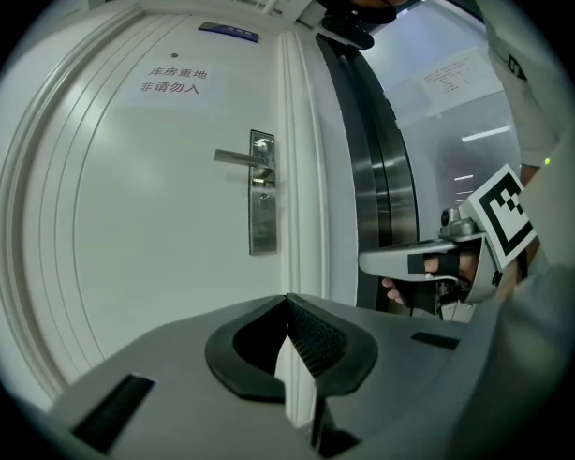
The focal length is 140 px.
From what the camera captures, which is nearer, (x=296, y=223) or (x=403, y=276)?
(x=403, y=276)

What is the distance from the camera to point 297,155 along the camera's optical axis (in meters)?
0.356

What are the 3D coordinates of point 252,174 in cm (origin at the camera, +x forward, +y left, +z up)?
(32.0, 8.4, 13.3)

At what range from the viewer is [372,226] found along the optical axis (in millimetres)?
458

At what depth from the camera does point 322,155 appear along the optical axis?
1.230 feet

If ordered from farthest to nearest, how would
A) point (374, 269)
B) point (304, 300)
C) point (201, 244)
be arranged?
point (201, 244), point (374, 269), point (304, 300)

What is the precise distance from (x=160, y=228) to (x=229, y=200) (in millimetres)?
159

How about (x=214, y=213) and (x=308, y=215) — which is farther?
(x=308, y=215)

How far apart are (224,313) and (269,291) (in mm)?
287

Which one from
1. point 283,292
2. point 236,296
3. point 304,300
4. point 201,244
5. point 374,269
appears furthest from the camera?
point 283,292

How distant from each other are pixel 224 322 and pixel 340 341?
0.195 feet

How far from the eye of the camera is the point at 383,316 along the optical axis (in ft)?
0.213

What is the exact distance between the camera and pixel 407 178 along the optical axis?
1.368 feet

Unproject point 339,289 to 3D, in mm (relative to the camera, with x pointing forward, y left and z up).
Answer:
(424, -168, -193)

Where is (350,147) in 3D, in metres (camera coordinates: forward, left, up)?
(0.495, -0.256, 0.330)

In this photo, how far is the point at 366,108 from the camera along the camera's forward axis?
0.486 metres

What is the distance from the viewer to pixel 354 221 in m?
0.481

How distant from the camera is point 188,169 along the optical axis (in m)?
0.256

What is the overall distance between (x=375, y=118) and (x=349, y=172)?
1.067ft

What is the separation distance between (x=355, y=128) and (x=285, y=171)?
43.2cm

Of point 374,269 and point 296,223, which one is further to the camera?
point 296,223

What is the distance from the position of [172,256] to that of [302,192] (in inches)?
13.12

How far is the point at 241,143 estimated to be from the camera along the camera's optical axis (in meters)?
0.316
